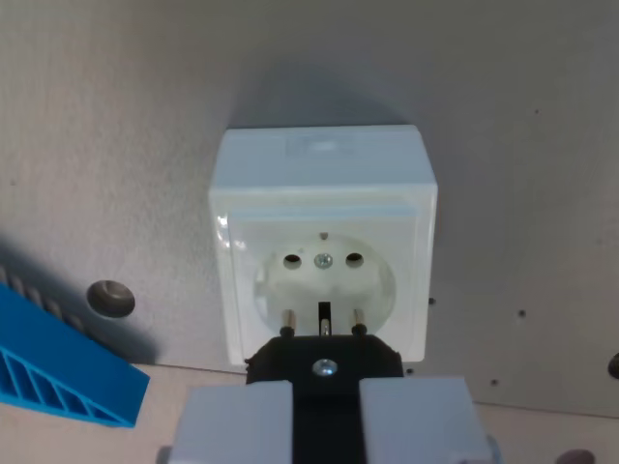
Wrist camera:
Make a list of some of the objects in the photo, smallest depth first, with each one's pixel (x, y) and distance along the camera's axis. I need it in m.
white power socket: [341, 217]; 0.156 m
blue plastic part: [46, 365]; 0.206 m

